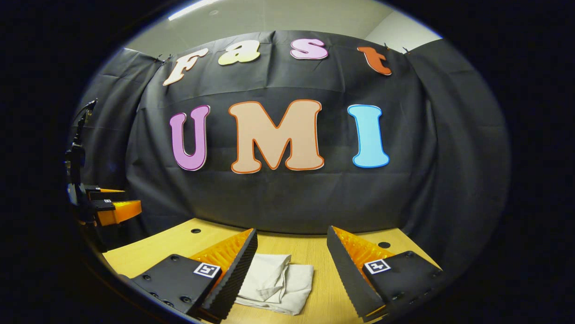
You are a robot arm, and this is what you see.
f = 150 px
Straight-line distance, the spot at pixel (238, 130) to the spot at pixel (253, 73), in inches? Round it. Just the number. 13
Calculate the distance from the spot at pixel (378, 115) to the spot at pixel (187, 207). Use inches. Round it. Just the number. 44
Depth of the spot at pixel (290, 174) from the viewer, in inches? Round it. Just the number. 22
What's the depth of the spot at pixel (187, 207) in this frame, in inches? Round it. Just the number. 26
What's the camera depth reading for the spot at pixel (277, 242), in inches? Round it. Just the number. 22
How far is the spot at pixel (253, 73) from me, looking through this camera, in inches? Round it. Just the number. 22
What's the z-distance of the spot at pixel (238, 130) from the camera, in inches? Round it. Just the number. 22
